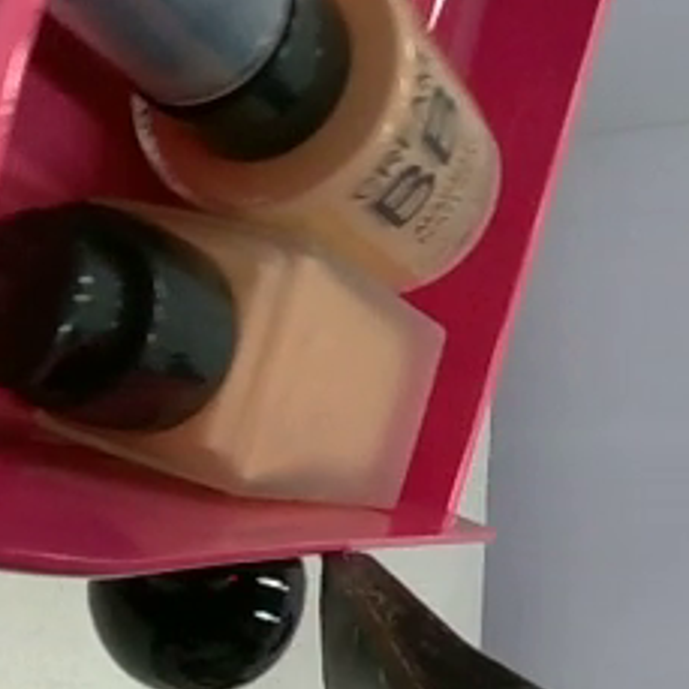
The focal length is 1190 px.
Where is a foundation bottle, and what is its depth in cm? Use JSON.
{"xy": [185, 341], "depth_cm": 14.1}
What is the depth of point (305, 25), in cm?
14.0
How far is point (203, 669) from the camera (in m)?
0.164
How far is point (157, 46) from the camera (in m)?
0.131
